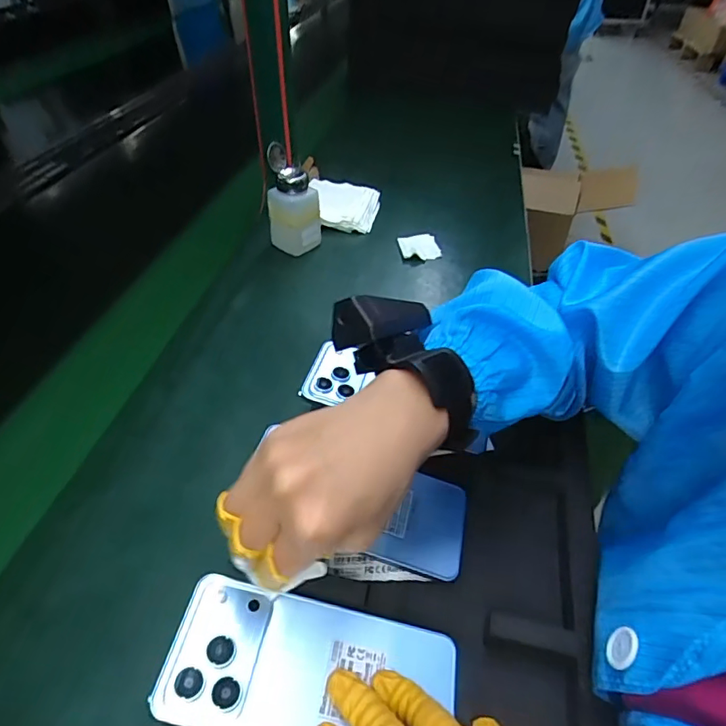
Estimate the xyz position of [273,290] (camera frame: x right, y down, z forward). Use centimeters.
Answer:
(-10.9, -8.8, 61.2)

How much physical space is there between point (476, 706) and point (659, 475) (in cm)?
17.8

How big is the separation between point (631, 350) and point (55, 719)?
15.97 inches

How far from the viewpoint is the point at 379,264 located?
65.1 cm

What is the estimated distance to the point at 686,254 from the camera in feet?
0.992

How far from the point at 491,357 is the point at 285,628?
20.5 centimetres

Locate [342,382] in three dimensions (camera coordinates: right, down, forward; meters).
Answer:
(-0.018, 0.017, 0.434)

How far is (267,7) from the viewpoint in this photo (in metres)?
0.563

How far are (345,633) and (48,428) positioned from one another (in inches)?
14.87

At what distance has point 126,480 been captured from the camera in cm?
41.0

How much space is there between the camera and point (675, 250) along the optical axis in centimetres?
30.5

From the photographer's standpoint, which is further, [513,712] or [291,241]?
[291,241]

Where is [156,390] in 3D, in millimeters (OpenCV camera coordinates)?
(-198, 27, 480)

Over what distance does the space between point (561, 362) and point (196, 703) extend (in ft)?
0.920

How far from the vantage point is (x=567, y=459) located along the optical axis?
379 mm

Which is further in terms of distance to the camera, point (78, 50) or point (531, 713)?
point (78, 50)

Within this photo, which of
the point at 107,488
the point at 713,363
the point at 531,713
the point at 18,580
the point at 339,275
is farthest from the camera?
the point at 339,275

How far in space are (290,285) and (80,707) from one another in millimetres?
448

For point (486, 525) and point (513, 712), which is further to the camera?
point (486, 525)

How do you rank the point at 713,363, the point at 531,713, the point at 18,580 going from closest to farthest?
the point at 713,363
the point at 531,713
the point at 18,580

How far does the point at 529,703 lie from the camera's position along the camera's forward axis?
11.45 inches

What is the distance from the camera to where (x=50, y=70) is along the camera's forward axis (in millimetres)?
1425

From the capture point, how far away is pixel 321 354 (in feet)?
1.414
